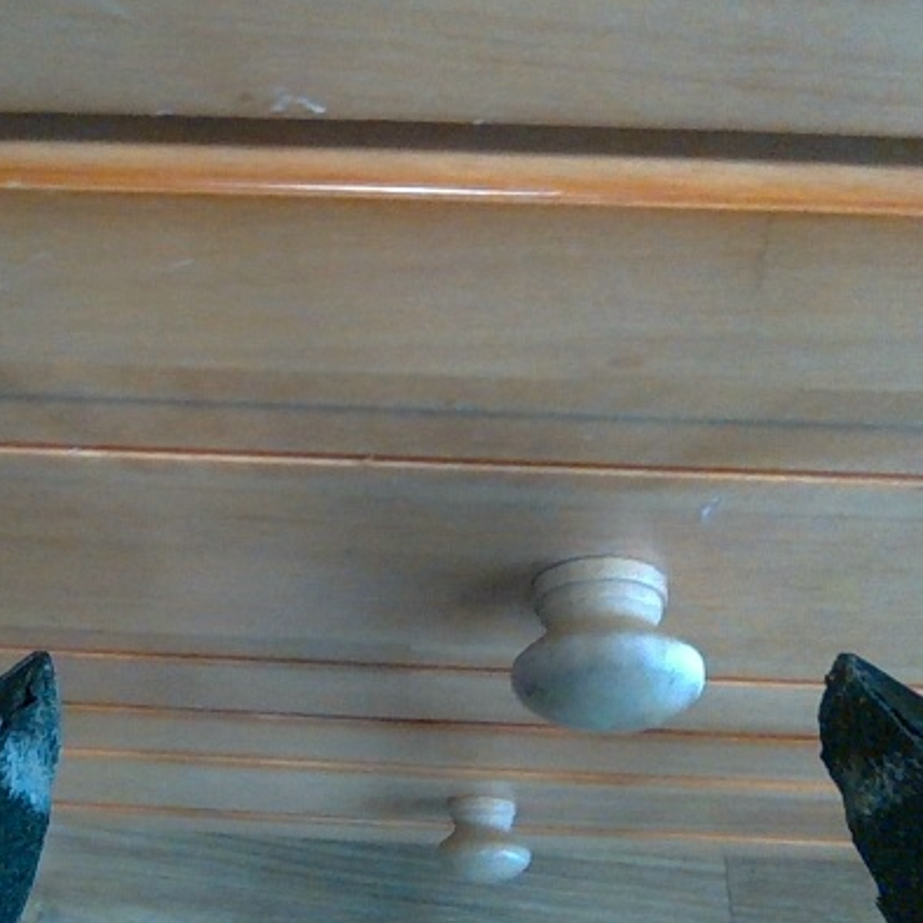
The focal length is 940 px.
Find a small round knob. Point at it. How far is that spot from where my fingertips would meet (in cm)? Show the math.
Where the fingertips would meet: pixel (419, 677), depth ≈ 10.0 cm
Small round knob: pixel (603, 668), depth ≈ 11.5 cm
Ahead = object depth - fingertip depth = 11.5 - 10.0 = 1.5 cm
Right of the fingertips ≈ 2.4 cm
Down from the fingertips ≈ 0.2 cm
Straight-line distance = √(ahead² + right² + down²) = √(1.5² + 2.4² + 0.2²) = 2.8 cm
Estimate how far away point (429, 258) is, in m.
0.079
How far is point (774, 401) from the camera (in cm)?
9.2
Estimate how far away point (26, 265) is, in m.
0.081
